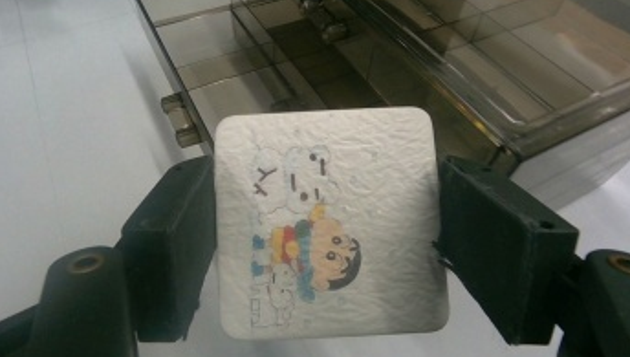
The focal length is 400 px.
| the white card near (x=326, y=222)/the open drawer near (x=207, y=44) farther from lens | The open drawer |
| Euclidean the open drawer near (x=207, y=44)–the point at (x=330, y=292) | 25 cm |
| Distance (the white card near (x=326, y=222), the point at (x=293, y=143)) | 2 cm |
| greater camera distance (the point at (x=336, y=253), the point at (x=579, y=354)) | The point at (x=336, y=253) |
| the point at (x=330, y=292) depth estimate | 9 cm |
